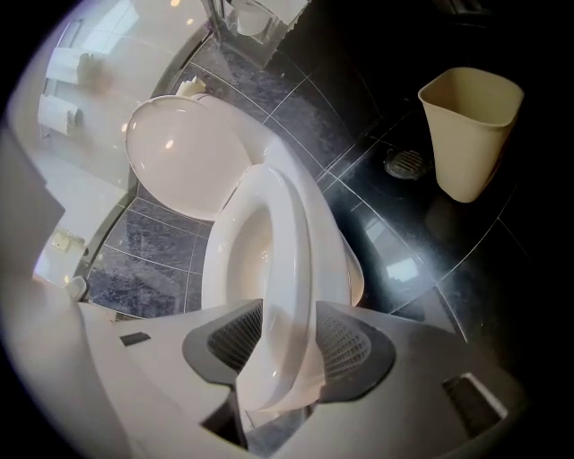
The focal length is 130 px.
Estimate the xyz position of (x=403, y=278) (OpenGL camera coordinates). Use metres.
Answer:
(0.347, -0.134, -0.326)

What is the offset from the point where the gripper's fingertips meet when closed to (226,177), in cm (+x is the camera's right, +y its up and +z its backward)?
(-17.2, 21.7, -25.2)

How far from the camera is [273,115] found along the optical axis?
45.2 centimetres

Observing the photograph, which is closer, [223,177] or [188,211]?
[223,177]

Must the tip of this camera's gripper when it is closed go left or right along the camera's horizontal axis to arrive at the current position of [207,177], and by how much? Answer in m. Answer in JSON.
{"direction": "left", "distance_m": 0.233}

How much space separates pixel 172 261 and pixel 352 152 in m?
1.021

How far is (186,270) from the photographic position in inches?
20.69

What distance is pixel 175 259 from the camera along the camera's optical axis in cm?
51.3

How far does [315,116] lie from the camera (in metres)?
0.486

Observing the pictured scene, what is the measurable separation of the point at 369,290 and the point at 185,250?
2.656 feet

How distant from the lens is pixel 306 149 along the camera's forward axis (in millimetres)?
594

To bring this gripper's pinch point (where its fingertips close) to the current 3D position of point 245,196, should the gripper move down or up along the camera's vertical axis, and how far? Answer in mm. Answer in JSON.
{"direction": "up", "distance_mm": 140}

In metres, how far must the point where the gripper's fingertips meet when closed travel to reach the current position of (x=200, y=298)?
0.588

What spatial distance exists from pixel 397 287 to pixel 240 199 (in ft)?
1.681

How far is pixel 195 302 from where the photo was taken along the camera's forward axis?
0.471m

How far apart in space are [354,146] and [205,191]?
2.397ft

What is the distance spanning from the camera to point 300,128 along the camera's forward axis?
515 millimetres

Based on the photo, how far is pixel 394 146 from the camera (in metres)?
0.444

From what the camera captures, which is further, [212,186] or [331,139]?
[331,139]

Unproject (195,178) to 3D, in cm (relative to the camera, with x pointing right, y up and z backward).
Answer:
(-28.0, 16.8, -35.0)

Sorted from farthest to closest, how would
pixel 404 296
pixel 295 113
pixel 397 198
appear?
pixel 295 113 > pixel 397 198 > pixel 404 296

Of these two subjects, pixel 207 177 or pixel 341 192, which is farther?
pixel 341 192

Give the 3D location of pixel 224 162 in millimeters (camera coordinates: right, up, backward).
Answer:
(-176, 199, -331)

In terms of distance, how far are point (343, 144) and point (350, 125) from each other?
0.102 m

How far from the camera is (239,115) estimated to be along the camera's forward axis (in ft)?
1.053

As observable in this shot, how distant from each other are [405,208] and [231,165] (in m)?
0.567

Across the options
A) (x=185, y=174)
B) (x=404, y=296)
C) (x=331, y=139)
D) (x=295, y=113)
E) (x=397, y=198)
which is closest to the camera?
(x=404, y=296)
